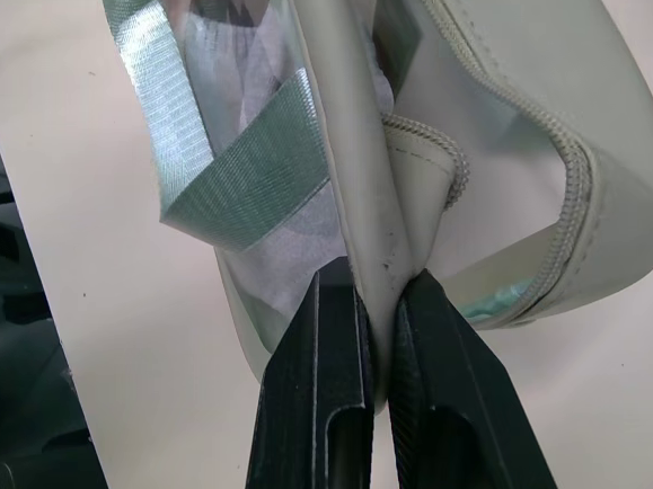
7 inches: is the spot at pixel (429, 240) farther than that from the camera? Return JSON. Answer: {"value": false}
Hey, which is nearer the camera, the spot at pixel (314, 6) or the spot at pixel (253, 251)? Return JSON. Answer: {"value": "spot at pixel (314, 6)"}
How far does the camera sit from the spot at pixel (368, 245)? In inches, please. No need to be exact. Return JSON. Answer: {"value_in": 3}
